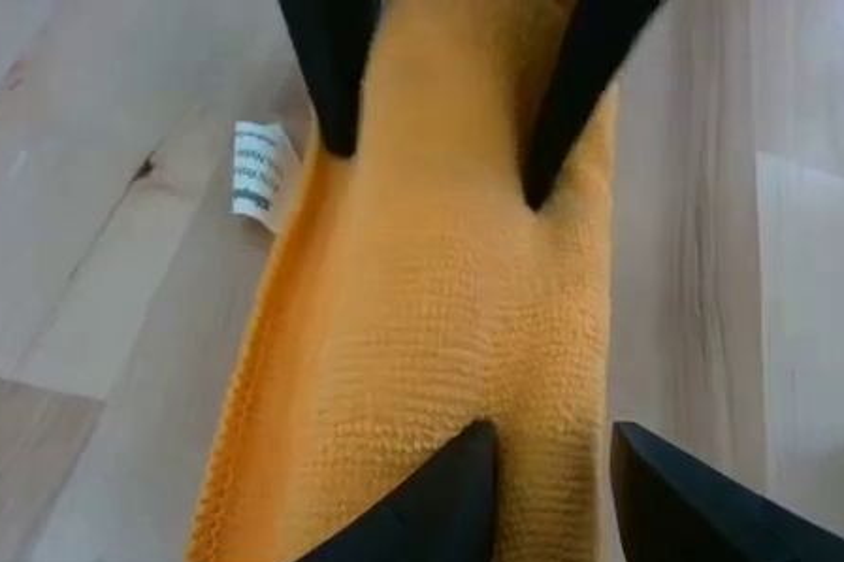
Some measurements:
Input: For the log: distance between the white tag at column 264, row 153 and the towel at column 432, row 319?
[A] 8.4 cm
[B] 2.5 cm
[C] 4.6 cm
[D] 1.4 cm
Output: C
